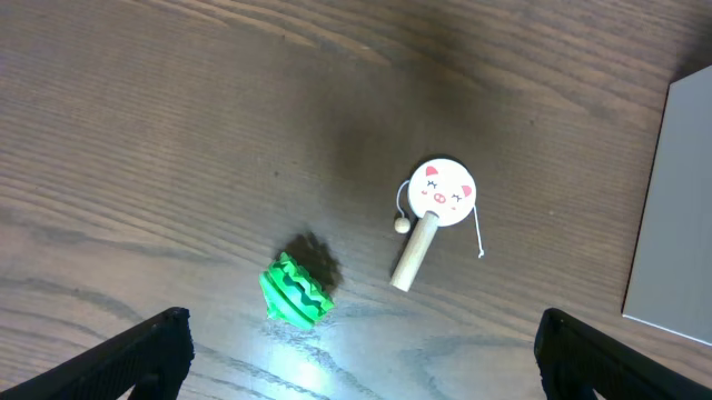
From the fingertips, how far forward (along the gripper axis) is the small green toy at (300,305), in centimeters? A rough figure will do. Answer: Around 10 centimeters forward.
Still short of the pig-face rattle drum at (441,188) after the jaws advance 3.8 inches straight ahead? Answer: yes
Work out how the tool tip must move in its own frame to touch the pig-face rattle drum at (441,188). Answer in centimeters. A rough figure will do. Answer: Go 6 centimeters to the right, 4 centimeters down and 17 centimeters forward.
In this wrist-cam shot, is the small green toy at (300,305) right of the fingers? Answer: no
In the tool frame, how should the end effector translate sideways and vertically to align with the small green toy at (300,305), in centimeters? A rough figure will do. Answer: The in-plane displacement from the gripper axis to the small green toy at (300,305) amounts to 4 centimeters to the left and 9 centimeters down.
